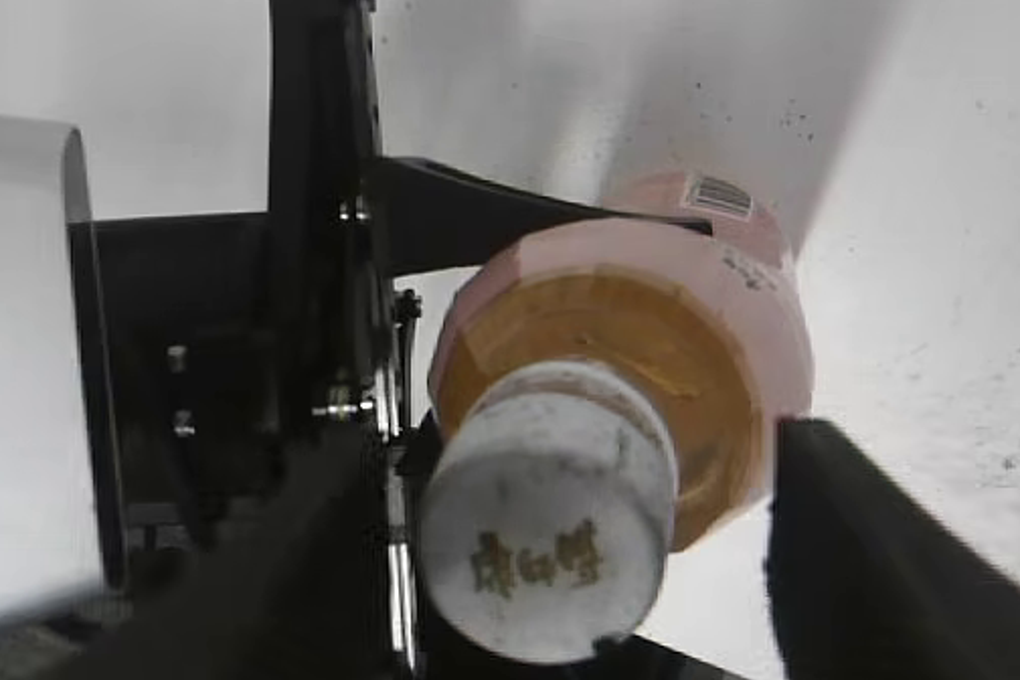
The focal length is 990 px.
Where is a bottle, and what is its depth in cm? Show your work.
Pixel: (642, 336)
Edge pixels: (470, 282), (718, 522)
Apparent span = √((718 - 470)² + (522 - 282)²) = 345 px
Physical span ≈ 5.5 cm
Depth = focal length · physical span / apparent span = 990 · 5.5 / 345 = 15.8 cm
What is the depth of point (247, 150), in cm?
34.5
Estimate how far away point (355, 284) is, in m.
0.206
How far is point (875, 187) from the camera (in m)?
0.309
